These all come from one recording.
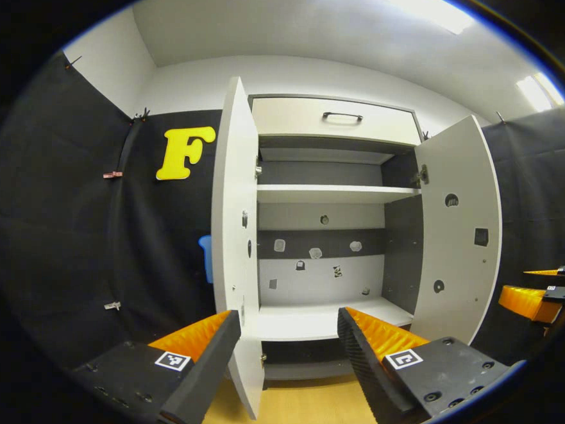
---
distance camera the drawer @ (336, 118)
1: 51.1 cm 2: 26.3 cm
1
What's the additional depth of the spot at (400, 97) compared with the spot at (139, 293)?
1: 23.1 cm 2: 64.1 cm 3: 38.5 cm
3
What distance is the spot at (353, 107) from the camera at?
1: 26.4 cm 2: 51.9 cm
2
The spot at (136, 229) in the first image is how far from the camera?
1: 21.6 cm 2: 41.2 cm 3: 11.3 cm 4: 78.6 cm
4
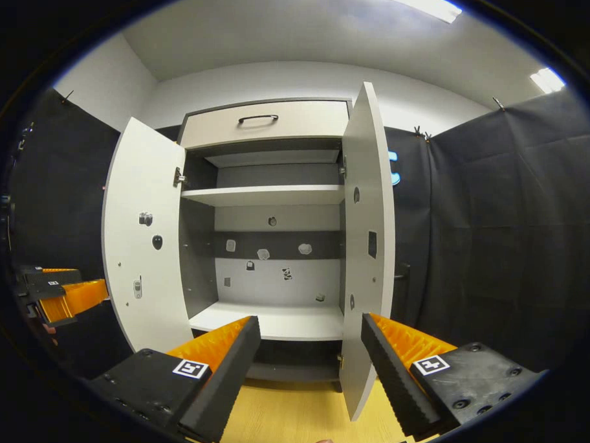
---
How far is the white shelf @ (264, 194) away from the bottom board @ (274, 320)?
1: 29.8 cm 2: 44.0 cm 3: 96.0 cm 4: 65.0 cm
2
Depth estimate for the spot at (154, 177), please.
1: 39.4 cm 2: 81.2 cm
1
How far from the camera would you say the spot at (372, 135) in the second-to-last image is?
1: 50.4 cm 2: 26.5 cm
1
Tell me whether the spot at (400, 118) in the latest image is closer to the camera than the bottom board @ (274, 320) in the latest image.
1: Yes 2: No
2
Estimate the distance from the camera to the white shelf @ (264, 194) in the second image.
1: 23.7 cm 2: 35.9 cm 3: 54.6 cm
3
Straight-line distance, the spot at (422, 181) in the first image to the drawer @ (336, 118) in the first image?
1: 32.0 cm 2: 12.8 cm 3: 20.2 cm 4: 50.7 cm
1
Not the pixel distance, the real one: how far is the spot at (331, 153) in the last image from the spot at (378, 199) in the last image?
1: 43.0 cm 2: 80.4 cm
1
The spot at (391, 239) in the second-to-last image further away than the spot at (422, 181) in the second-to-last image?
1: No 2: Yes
2
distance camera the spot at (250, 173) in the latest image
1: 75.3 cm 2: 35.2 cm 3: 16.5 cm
1
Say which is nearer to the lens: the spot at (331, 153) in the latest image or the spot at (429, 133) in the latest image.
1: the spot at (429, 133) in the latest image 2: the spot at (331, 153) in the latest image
2
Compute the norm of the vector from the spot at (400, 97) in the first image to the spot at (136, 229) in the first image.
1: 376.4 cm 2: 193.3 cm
2
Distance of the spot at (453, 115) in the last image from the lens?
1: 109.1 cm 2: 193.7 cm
1
